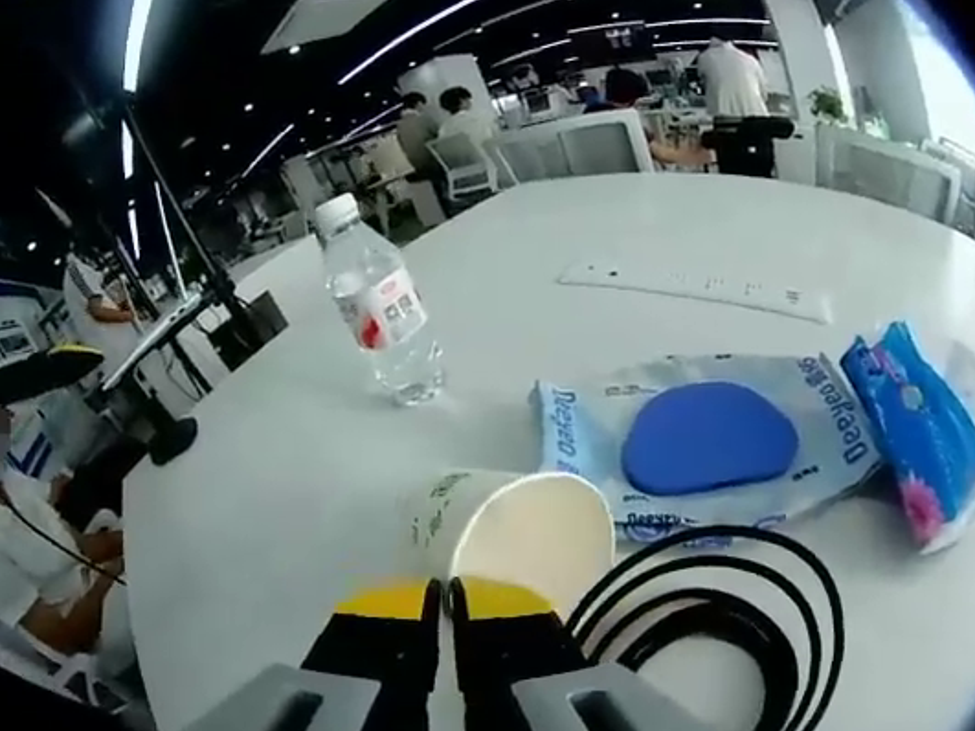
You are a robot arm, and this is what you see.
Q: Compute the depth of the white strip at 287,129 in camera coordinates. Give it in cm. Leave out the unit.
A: 436.7
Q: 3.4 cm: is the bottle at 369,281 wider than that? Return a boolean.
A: true
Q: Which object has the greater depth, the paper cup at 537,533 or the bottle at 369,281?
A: bottle
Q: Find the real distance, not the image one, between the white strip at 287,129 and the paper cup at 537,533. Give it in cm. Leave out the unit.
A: 629.6
